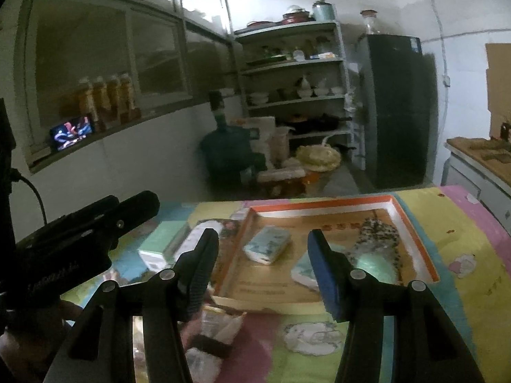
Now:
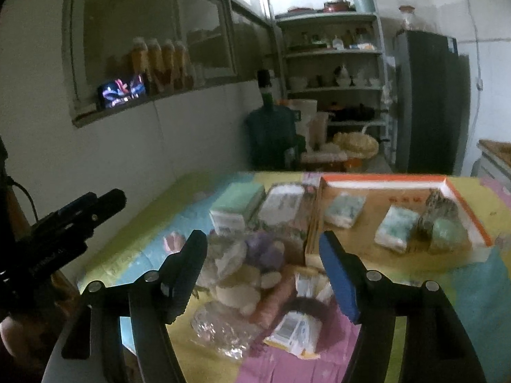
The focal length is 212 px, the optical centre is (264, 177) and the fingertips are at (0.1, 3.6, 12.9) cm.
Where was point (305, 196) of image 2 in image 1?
[223, 233]
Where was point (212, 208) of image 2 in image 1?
[140, 248]
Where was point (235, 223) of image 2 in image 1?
[160, 261]
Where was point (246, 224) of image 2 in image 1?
[167, 262]
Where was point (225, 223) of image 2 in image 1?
[153, 261]
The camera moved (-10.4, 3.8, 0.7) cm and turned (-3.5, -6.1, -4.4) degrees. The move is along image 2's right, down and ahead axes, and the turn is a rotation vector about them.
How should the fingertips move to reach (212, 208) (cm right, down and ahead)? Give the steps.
Same point in image 1: (140, 248)
Lens distortion: too large to triangulate
Depth ~ 32.9 cm
Right of the camera = (x - centre x) * depth / focal length = (212 - 264) * 32.9 / 212 = -8.1 cm
Down from the camera = (y - centre y) * depth / focal length = (208 - 177) * 32.9 / 212 = 4.8 cm
Offset = (right, down, depth) - fingertips = (-8.1, 4.8, 32.9) - (0.1, 3.6, 12.9) = (-8.2, 1.2, 20.0) cm
If I closed now, would that point be between the fingertips? no
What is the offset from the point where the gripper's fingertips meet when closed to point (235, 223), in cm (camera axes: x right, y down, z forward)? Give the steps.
Same point in image 1: (160, 261)
Lens distortion: too large to triangulate
Depth ~ 31.6 cm
Right of the camera = (x - centre x) * depth / focal length = (235 - 264) * 31.6 / 212 = -4.3 cm
Down from the camera = (y - centre y) * depth / focal length = (223 - 177) * 31.6 / 212 = 6.9 cm
Offset = (right, down, depth) - fingertips = (-4.3, 6.9, 31.6) - (0.1, 3.6, 12.9) = (-4.4, 3.3, 18.7) cm
If I closed now, would that point be between the fingertips? no
